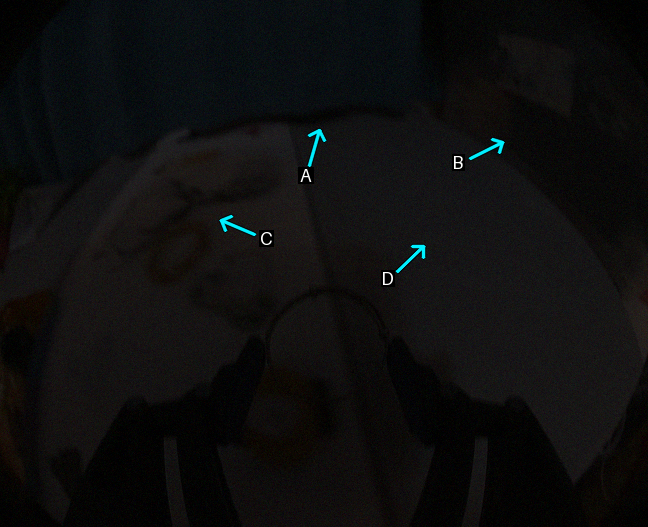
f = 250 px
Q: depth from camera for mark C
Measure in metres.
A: about 0.219m
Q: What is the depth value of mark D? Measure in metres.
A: about 0.190m
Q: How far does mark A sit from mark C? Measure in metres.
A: about 0.276m
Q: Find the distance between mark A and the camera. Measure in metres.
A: about 0.387m
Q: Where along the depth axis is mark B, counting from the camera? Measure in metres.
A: about 0.315m
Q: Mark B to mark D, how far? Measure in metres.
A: about 0.344m
